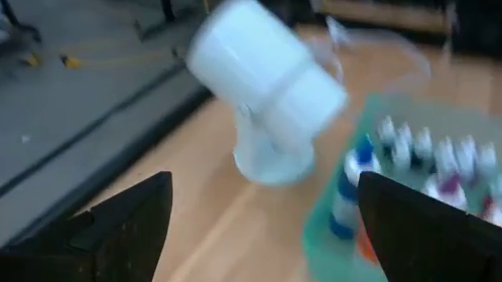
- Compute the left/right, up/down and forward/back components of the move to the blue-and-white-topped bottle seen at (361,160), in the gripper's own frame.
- 9.5cm to the right; 6.3cm down; 15.8cm forward
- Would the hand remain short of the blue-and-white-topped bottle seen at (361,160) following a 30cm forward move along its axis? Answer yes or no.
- no
